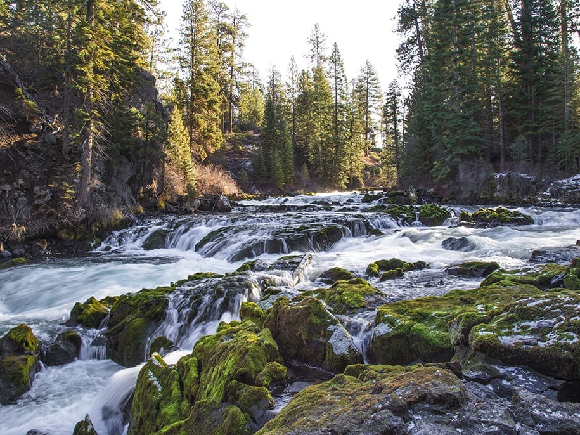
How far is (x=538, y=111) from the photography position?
95.4ft

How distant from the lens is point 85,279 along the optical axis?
1208cm

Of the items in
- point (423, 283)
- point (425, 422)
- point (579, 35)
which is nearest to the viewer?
point (425, 422)

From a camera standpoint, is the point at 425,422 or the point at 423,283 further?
the point at 423,283

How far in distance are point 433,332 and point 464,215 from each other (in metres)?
15.0

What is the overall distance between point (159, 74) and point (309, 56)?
26261 millimetres

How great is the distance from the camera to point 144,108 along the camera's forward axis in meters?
25.6

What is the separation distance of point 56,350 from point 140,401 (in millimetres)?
3263

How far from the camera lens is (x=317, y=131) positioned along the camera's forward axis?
50.7m

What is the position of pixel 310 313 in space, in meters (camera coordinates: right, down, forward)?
(0.27, 1.27, 4.84)

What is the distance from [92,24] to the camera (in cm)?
1777

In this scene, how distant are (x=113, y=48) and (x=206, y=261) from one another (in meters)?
15.6

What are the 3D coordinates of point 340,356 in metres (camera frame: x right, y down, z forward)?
(0.61, 1.67, 4.39)

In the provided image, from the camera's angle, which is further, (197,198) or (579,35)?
(579,35)

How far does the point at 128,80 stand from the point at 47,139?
6.46 metres

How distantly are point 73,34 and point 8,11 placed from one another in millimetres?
4867

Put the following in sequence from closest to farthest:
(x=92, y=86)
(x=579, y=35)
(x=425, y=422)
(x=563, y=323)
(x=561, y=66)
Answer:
(x=425, y=422) → (x=563, y=323) → (x=92, y=86) → (x=561, y=66) → (x=579, y=35)

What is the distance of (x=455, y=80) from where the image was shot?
25.4m

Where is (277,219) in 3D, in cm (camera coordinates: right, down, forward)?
(-67, 12, 2005)

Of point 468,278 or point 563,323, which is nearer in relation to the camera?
point 563,323

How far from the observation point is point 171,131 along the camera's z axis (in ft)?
89.5

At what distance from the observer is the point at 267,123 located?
48.5 meters

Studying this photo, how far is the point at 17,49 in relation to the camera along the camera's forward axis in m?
20.1
